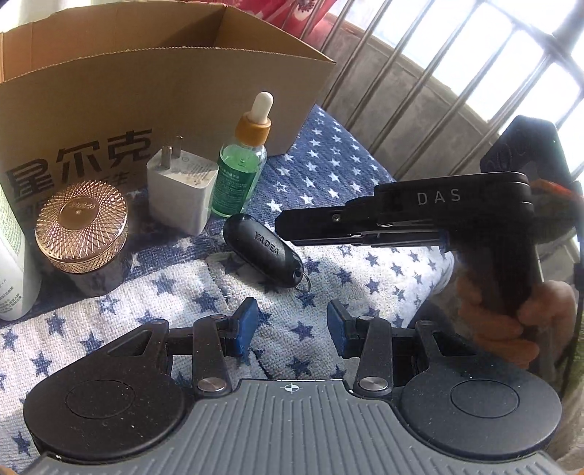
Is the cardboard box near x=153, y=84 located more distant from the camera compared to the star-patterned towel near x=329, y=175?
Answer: nope
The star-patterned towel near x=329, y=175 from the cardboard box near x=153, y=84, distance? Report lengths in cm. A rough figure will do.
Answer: 20 centimetres
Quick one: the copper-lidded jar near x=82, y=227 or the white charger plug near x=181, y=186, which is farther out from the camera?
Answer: the white charger plug
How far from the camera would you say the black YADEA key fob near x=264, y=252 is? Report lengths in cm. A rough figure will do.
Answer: 17 centimetres
